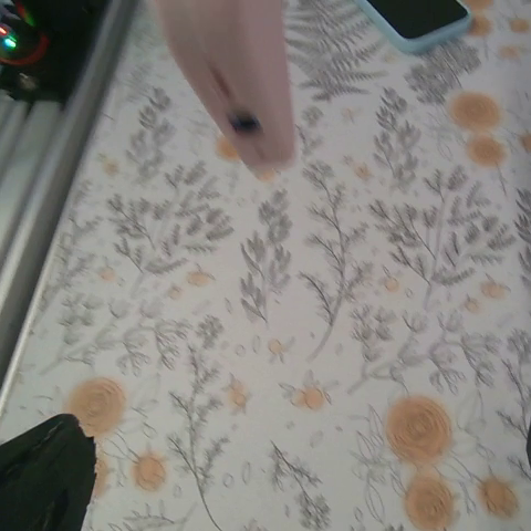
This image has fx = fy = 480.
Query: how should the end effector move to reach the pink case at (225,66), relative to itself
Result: Left 14mm, up 69mm, forward 0mm.
